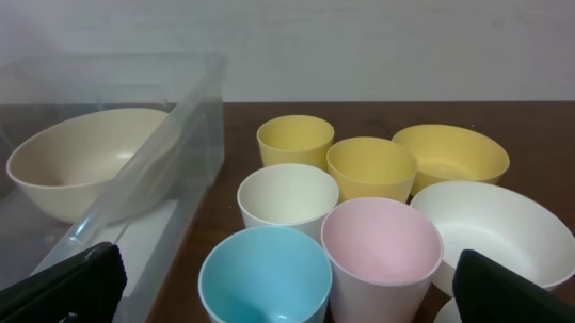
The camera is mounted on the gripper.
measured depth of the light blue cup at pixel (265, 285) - 25.4 cm
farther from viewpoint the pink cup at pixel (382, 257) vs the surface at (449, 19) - the surface at (449, 19)
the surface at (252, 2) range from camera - 53.2 cm
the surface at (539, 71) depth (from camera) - 56.2 cm
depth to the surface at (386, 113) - 56.7 cm
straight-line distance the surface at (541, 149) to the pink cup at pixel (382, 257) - 33.8 cm
